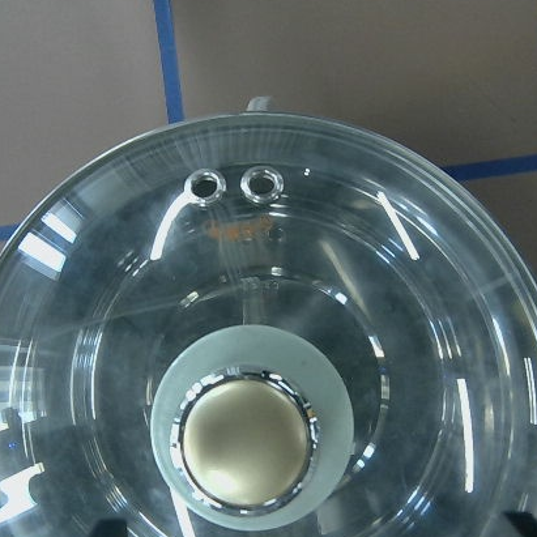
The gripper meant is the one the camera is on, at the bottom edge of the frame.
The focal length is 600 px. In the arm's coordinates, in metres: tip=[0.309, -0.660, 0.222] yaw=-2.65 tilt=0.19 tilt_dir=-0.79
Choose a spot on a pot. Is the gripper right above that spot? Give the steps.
Pot: at (261, 342)
Spot straight below the gripper: (307, 497)
Error right in the picture ≈ -0.014 m
Error up in the picture ≈ 0.050 m
Picture right, in the arm's axes = (cos(yaw), sin(yaw)) = (cos(-2.65), sin(-2.65)) = (-0.882, -0.472)
Picture up, in the arm's axes = (-sin(yaw), cos(yaw)) = (0.472, -0.882)
Move = error right × picture right + error up × picture up = -0.014 × (-0.882, -0.472) + 0.050 × (0.472, -0.882) = (0.036, -0.037) m
New position = tip + move = (0.309, -0.660) + (0.036, -0.037) = (0.345, -0.697) m
Distance to move = √(0.036² + (-0.037)²) = 0.052 m
Lined up (within 0.02 m)? 0.052 ≥ 0.02, so no
